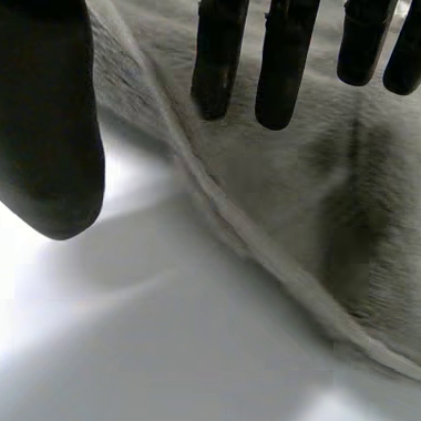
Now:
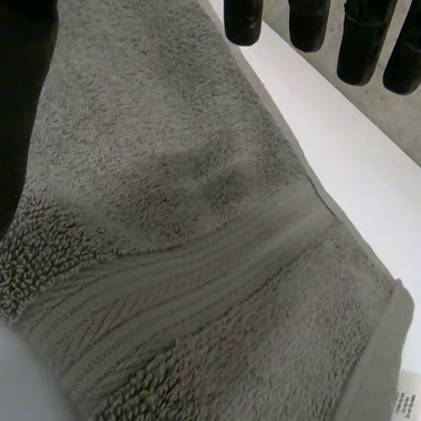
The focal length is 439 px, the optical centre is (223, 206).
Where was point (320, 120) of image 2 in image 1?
out of view
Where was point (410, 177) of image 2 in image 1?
out of view
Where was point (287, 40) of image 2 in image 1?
out of view
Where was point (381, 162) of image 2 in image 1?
out of view
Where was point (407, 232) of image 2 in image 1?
out of view
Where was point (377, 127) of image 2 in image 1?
out of view
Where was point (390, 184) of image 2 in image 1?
out of view
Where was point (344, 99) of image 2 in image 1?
out of view
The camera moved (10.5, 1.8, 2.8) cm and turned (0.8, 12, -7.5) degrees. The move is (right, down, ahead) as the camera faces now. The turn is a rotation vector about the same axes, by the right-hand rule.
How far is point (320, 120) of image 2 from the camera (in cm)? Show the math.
Same point in image 1: out of view, so can't triangulate
Depth ≈ 52.1 cm
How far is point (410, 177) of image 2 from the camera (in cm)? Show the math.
Same point in image 1: out of view, so can't triangulate
Depth ≈ 54.8 cm
